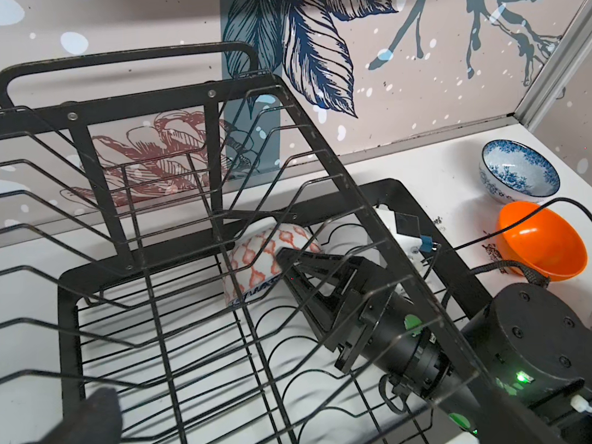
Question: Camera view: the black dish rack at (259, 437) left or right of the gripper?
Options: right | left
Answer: left

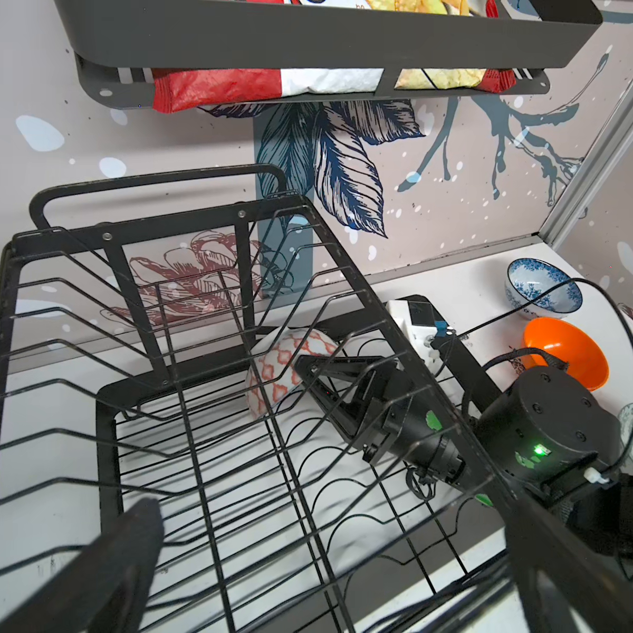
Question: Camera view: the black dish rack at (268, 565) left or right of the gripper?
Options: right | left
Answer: left

